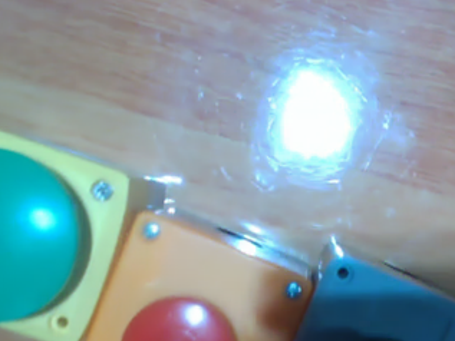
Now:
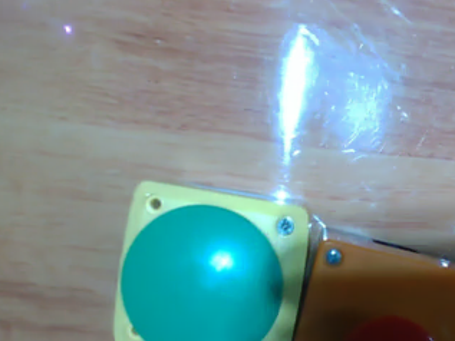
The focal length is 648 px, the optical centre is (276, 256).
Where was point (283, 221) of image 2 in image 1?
[101, 185]
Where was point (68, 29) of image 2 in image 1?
out of view
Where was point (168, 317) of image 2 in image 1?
out of view
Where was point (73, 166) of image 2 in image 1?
out of view
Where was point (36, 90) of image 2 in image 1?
out of view
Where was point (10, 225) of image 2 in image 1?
out of view
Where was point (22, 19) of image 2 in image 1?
out of view
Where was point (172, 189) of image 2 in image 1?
out of view
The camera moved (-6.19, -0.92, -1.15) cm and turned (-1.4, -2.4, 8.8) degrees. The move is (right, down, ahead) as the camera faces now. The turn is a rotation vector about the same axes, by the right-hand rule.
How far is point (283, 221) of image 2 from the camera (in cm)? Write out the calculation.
Match in image 1: (101, 185)
Lens distortion: small
Corrected for the turn = (101, 185) rotated by (1.4, 2.4, -8.8) degrees = (119, 195)
Disparity in x = 119 - 283 = -164 px
Pixels from centre = 119 - 276 = -157 px
Depth = (focal length × move right - pixels from centre × move ahead) / disparity = (648 × (-6.19) - (-157) × (-1.15)) / (-164) = (-4011.12 - 180.55) / (-164) = -4191.67 / (-164) = 25.6 cm
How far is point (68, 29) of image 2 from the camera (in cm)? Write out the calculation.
Match in image 1: out of view, so can't triangulate
Depth by eye ≈ 31.9 cm
